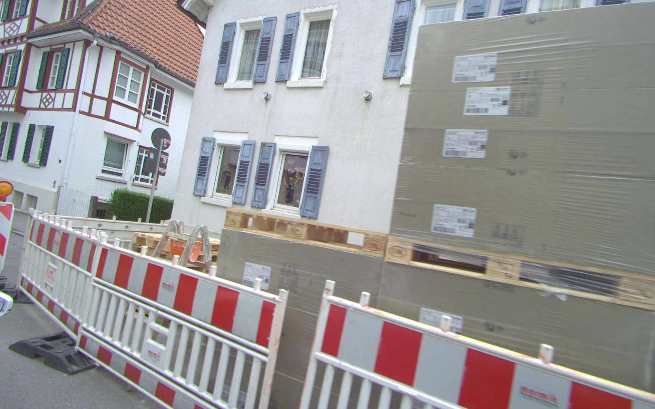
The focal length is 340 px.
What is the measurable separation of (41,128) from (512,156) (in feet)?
60.0

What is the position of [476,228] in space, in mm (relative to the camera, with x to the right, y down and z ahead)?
(758, 71, 1727)

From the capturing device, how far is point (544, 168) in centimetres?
165

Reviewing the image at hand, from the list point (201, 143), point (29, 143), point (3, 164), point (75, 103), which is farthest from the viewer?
point (3, 164)

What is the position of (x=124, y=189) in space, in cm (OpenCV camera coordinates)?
(-870, -97, 1429)

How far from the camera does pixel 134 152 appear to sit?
14567 mm

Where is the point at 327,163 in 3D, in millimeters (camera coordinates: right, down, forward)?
(-38, -1029, 7204)

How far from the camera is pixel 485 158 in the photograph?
1.77 metres

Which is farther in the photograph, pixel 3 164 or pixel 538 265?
pixel 3 164

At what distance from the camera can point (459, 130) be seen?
1819 millimetres

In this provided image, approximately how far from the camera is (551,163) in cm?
164

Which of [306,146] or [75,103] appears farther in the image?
[75,103]

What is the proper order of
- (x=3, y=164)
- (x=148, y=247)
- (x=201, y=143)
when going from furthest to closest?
(x=3, y=164) → (x=201, y=143) → (x=148, y=247)

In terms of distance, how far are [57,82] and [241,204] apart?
1147 centimetres

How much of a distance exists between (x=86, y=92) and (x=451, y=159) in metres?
15.6

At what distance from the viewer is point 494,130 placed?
5.73 ft

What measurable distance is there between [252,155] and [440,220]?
22.8 ft

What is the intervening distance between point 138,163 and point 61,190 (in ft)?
10.8

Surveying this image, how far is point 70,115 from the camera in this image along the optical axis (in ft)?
42.0

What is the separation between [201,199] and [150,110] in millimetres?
9040

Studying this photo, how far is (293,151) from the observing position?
771 cm

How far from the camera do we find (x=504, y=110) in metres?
1.73
